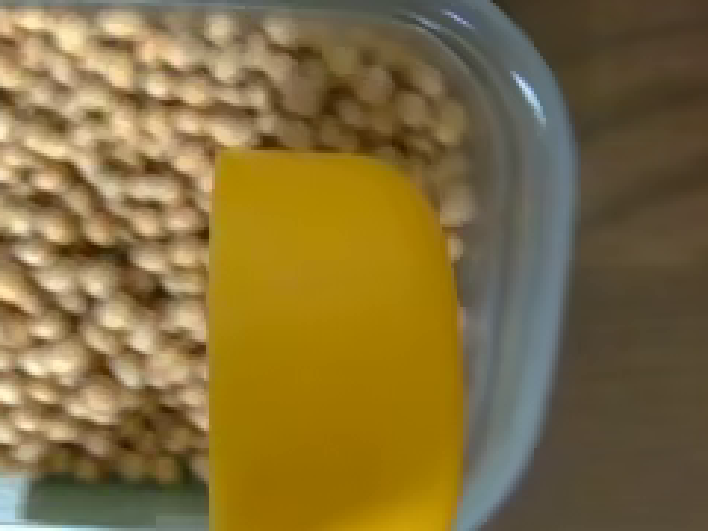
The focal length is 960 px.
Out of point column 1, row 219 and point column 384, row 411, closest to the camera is point column 384, row 411.
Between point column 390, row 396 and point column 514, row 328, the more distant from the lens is point column 514, row 328.
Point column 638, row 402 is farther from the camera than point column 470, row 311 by 81 mm.
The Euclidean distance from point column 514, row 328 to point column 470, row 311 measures 12 mm.
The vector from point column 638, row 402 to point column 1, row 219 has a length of 178 mm.
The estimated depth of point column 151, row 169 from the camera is 175 mm.
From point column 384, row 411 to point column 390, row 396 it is 2 mm.
